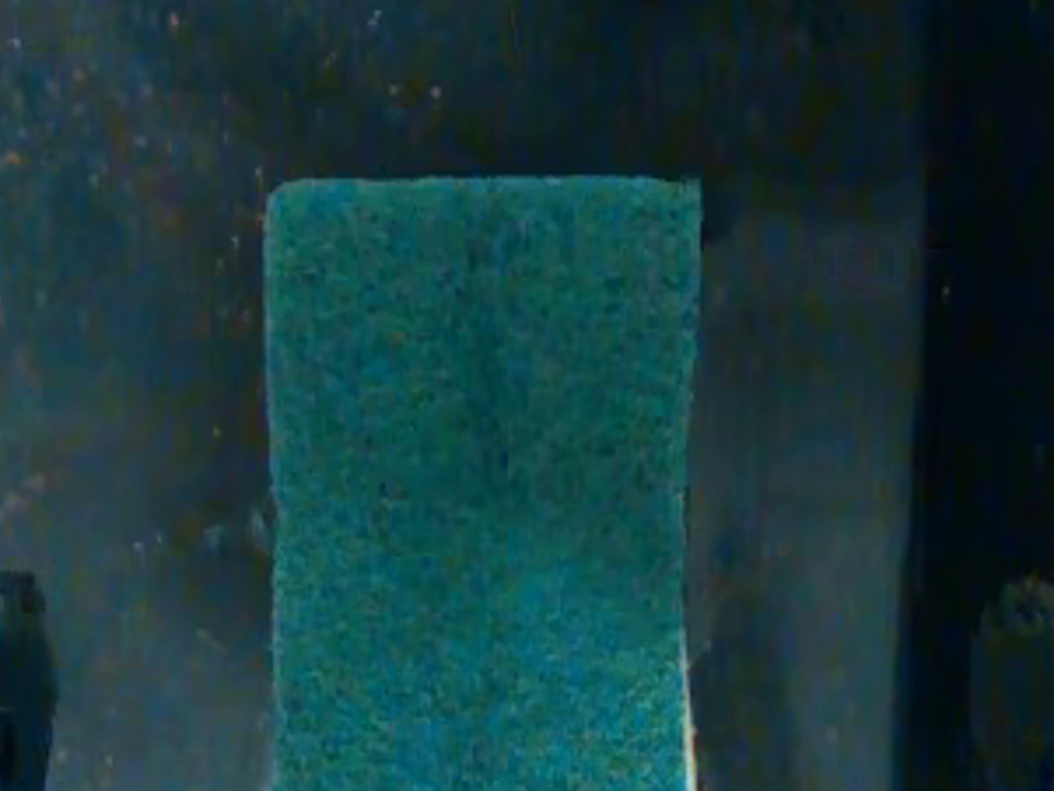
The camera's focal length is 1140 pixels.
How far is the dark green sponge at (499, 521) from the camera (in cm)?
13.7
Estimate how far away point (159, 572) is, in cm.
16.1
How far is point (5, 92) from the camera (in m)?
0.175
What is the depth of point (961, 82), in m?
0.169
